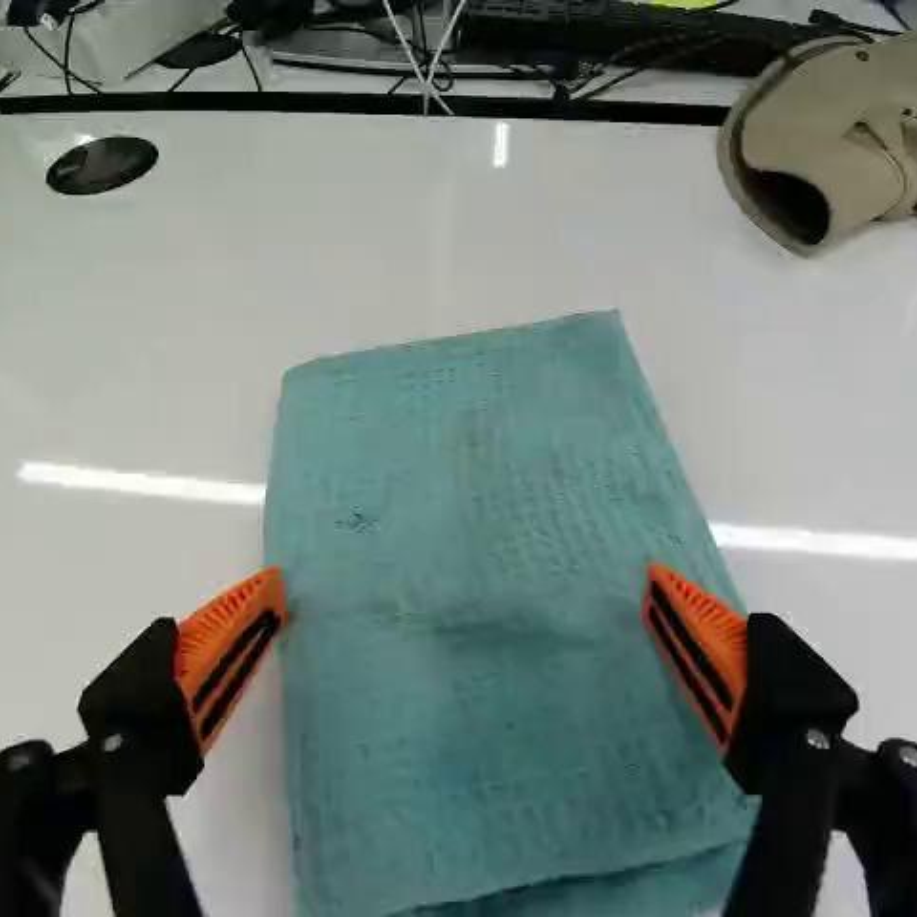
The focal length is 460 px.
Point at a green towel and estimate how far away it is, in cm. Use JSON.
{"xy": [493, 744], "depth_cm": 15.6}
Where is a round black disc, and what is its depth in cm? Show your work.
Location: (94, 167)
Endpoints: (46, 179), (157, 151)
Span in pixels = sqrt((157 - 46)^2 + (179 - 151)^2) = 114 px
True span ≈ 9.2 cm
Distance from the camera = focal length * true span / span in pixels = 460 * 9.2 / 114 = 37.1 cm
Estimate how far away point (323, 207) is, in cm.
34.1
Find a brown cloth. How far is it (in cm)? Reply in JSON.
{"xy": [854, 132], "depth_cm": 33.6}
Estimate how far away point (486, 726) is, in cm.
15.9
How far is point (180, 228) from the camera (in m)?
0.330
